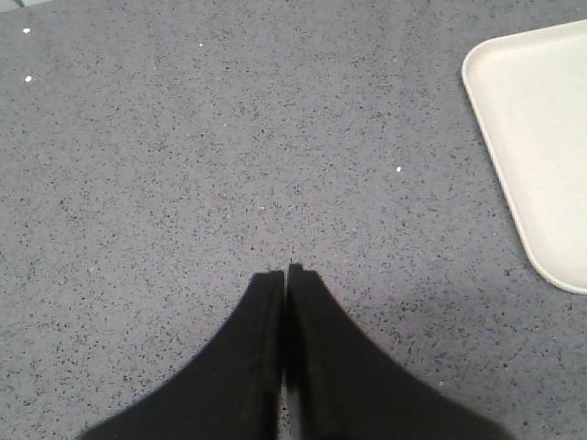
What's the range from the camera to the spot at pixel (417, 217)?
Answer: Approximately 0.371 metres.
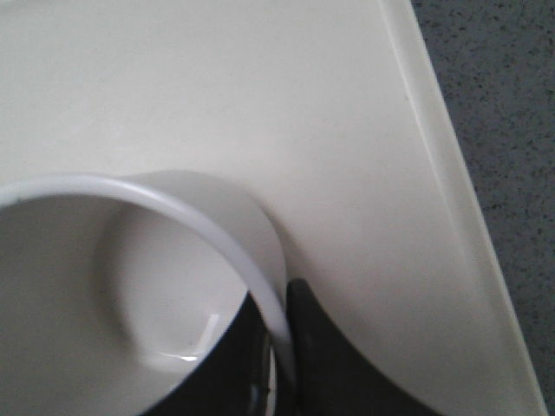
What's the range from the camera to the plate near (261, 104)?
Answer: Approximately 0.198 metres.
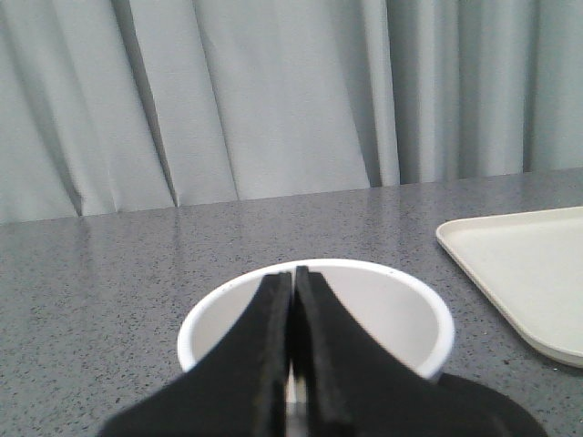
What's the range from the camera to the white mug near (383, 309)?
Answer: Approximately 0.195 metres.
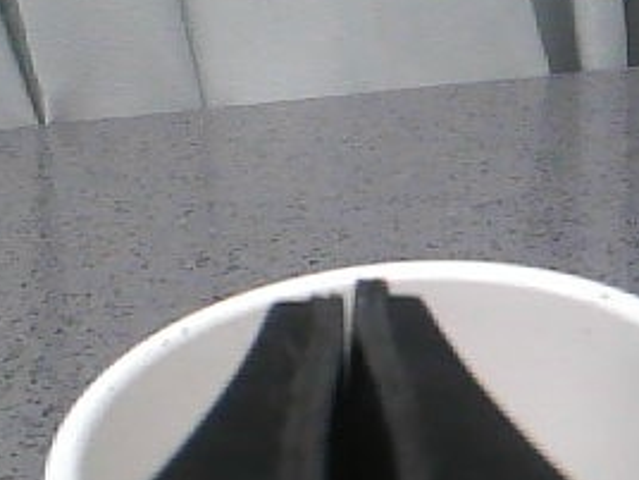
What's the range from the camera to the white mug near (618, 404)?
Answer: Approximately 0.186 metres.
